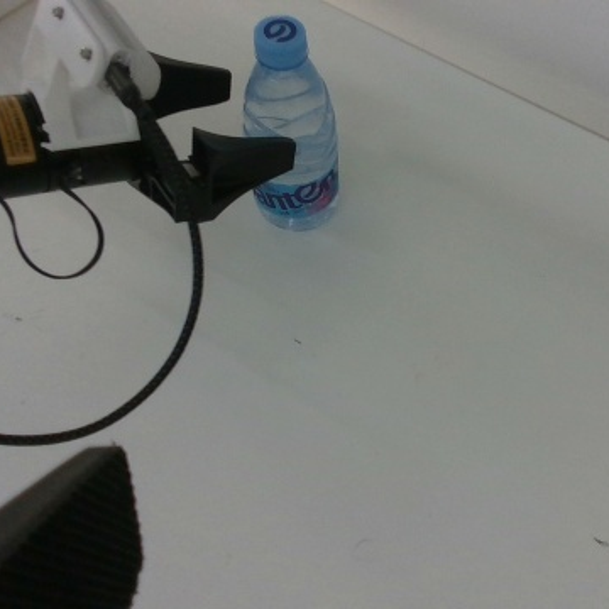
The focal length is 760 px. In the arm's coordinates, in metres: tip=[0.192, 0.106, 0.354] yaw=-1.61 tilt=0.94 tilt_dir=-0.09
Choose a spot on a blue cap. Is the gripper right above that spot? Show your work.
Blue cap: pixel (278, 32)
Going straight down, the gripper lands: below the image
Offset right in the image ≈ -0.060 m
Offset up in the image ≈ 0.360 m
Image right, in the arm's axes = (cos(yaw), sin(yaw)) = (cos(-1.61), sin(-1.61)) = (-0.039, -0.999)
Image up, in the arm's axes = (-sin(yaw), cos(yaw)) = (0.999, -0.039)
Move = offset right × image right + offset up × image up = -0.060 × (-0.039, -0.999) + 0.360 × (0.999, -0.039) = (0.362, 0.046) m
New position = tip + move = (0.192, 0.106) + (0.362, 0.046) = (0.554, 0.152) m
Distance to move = √(0.362² + 0.046²) = 0.365 m
Lined up (within 0.02 m)? 0.365 ≥ 0.02, so no
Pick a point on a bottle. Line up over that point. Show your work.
Bottle: pixel (290, 107)
Going straight down, the gripper lands: below the image
Offset right in the image ≈ -0.054 m
Offset up in the image ≈ 0.347 m
Image right, in the arm's axes = (cos(yaw), sin(yaw)) = (cos(-1.61), sin(-1.61)) = (-0.039, -0.999)
Image up, in the arm's axes = (-sin(yaw), cos(yaw)) = (0.999, -0.039)
Move = offset right × image right + offset up × image up = -0.054 × (-0.039, -0.999) + 0.347 × (0.999, -0.039) = (0.349, 0.040) m
New position = tip + move = (0.192, 0.106) + (0.349, 0.040) = (0.541, 0.146) m
Distance to move = √(0.349² + 0.040²) = 0.351 m
Lined up to begin with (within 0.02 m)? 0.351 ≥ 0.02, so no
